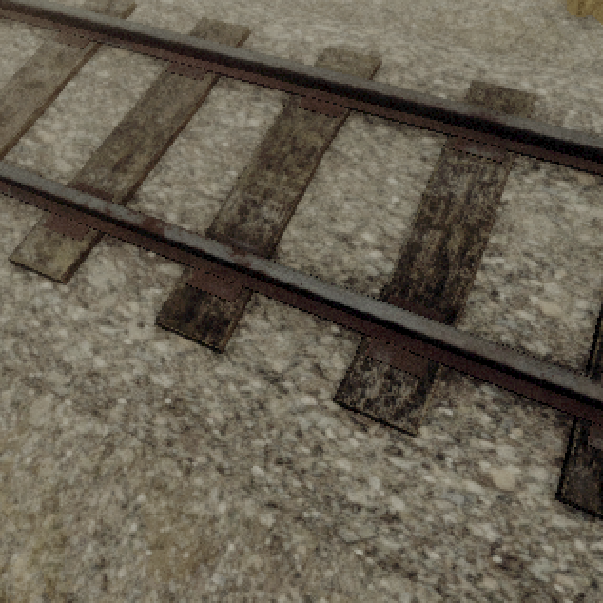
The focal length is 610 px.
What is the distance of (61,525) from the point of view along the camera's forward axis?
3.08 m

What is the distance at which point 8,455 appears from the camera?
325cm

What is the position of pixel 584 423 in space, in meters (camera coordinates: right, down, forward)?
(1.32, 0.56, 3.06)

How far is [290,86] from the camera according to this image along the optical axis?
4196 mm

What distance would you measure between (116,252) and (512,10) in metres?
3.67

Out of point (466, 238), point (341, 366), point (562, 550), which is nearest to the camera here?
point (562, 550)

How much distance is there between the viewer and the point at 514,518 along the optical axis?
115 inches

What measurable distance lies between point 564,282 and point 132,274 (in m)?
2.46

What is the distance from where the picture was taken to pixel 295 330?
3389mm

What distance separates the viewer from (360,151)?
3.99 meters

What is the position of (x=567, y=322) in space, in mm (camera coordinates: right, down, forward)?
(1388, 92, 3371)

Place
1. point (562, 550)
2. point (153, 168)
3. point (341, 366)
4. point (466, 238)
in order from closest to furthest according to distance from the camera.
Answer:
point (562, 550) < point (341, 366) < point (466, 238) < point (153, 168)

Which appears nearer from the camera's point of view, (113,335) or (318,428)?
(318,428)

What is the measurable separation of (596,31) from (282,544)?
4.31 meters

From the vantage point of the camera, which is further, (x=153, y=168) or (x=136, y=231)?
(x=153, y=168)

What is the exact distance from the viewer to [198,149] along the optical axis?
13.3ft

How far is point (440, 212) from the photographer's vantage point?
367cm

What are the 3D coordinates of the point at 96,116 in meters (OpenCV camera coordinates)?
(-1.51, -1.36, 4.24)

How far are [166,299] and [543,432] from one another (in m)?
2.08

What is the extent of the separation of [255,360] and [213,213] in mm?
1039

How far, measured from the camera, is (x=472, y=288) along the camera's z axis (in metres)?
3.49

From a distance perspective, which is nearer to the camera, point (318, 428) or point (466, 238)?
point (318, 428)

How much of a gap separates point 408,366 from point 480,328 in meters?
0.48
